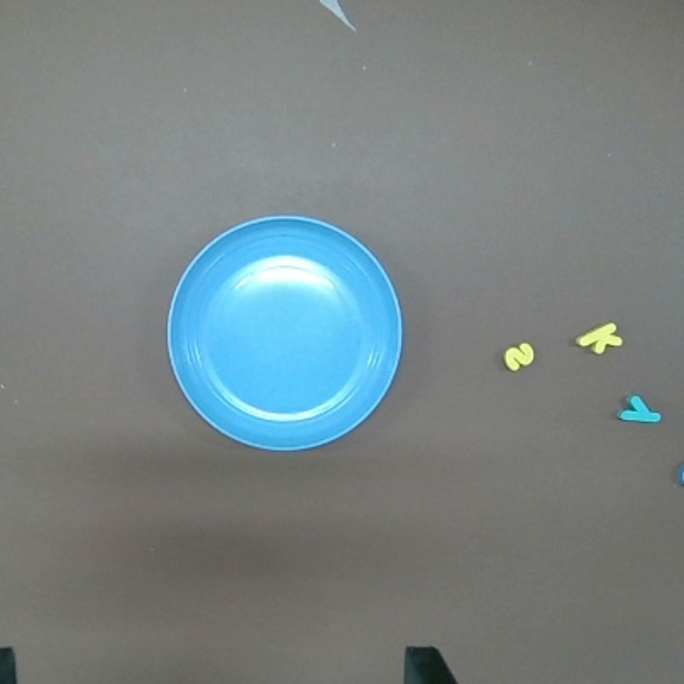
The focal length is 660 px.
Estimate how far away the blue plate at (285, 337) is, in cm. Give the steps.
True size ≈ 19.6 cm
Opposite edges: (284, 217), (284, 449)
Apparent size = 449 - 217 = 232 px
Depth = focal length · true size / apparent size = 660 · 19.6 / 232 = 55.8 cm
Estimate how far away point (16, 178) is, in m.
0.56
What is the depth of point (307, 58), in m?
0.54
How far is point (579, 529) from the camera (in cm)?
60.1
